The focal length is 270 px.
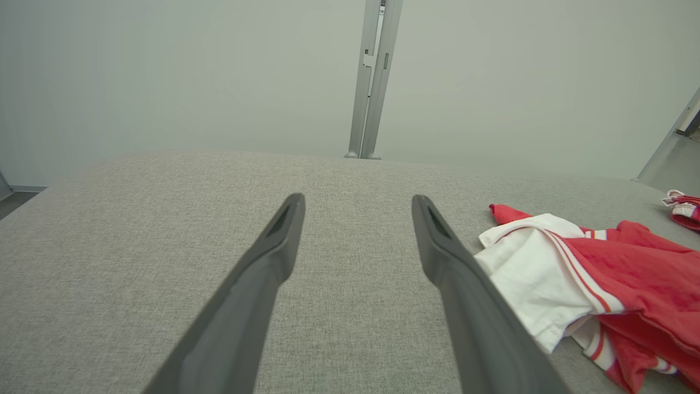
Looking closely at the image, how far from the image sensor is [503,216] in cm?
30.5

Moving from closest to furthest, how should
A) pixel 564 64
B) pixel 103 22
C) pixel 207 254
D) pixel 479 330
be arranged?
pixel 479 330, pixel 207 254, pixel 103 22, pixel 564 64

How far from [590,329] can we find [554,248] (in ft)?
0.248

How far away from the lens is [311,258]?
0.241 m

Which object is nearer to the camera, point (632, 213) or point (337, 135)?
point (632, 213)

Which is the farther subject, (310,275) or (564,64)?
(564,64)

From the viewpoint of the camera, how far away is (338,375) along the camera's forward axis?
16.7 centimetres

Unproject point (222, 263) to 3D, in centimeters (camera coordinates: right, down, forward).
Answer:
(-10.9, 6.7, 22.6)

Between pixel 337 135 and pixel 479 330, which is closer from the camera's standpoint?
pixel 479 330

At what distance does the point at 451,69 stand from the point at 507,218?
1.593 ft

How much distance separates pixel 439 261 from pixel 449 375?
0.146m

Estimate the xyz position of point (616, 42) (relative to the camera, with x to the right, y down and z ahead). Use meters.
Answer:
(0.683, -0.367, 0.644)

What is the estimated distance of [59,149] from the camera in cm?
68.4

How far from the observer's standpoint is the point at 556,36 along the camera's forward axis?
2.064ft

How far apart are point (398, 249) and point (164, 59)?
26.69 inches

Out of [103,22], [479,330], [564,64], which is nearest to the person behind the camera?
[479,330]

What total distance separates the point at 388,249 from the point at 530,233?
0.120 metres

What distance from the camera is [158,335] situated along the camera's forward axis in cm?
17.3

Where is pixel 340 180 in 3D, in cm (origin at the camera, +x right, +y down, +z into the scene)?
(-1.2, -0.8, 36.3)

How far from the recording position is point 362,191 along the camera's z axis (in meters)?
0.342

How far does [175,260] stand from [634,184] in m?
0.787

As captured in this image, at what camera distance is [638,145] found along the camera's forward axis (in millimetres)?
811

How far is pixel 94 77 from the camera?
1.976 ft
